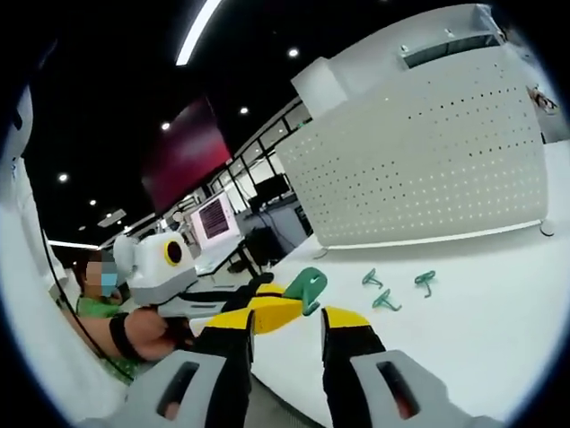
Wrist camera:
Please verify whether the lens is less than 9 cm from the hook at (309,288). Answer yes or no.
no

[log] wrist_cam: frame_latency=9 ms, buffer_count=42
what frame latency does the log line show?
the log shows a frame latency of 9 ms.

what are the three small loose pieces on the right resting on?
on the white table

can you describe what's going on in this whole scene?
it's a fisheye view of a white table with a few small green pieces on it and a pale perforated board standing behind them. yellow-tipped grippers reach in from the bottom and the left, and a person wearing a face mask is at the left side. behind that there's an office-like room with a dark ceiling, bright lights and some screens.

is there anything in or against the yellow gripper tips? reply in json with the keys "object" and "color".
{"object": "small flat piece with a hole in it", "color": "green"}

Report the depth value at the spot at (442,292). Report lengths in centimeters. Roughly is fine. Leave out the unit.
21

